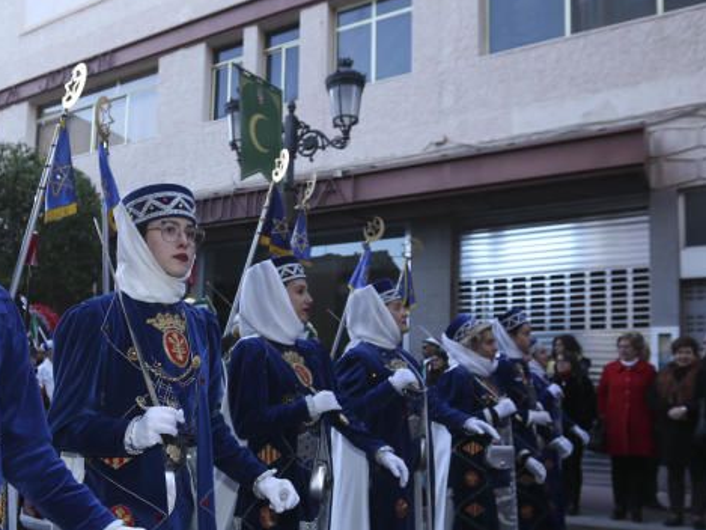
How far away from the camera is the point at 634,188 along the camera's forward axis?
1217 centimetres

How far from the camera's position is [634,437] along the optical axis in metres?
9.17

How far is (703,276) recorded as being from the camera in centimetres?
1137

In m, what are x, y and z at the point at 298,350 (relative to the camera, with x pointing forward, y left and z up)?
(3.92, 0.27, -0.41)

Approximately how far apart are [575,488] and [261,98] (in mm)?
6268

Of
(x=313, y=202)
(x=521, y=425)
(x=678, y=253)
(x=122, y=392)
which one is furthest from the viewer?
(x=313, y=202)

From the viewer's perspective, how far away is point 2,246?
50.3ft

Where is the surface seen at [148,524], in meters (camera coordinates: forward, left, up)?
(2.50, 0.66, -0.84)

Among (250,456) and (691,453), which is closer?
(250,456)

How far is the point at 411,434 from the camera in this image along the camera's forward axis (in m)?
4.80

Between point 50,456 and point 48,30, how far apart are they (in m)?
19.4

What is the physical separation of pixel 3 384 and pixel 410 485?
10.3 ft

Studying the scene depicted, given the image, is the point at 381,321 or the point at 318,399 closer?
the point at 318,399

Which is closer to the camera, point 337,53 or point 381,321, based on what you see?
point 381,321

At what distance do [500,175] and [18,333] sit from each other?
10.9 meters

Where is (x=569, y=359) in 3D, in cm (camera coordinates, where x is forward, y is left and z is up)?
(996, -251, -114)

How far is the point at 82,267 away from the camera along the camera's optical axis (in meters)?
15.0

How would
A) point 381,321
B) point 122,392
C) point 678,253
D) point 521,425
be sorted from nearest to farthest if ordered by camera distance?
1. point 122,392
2. point 381,321
3. point 521,425
4. point 678,253

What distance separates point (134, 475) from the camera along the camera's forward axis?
2.55 metres

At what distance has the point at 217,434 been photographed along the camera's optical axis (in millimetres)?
2965

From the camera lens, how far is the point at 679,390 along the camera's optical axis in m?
9.07

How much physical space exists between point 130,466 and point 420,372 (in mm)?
2732

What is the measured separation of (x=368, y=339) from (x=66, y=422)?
2.50m
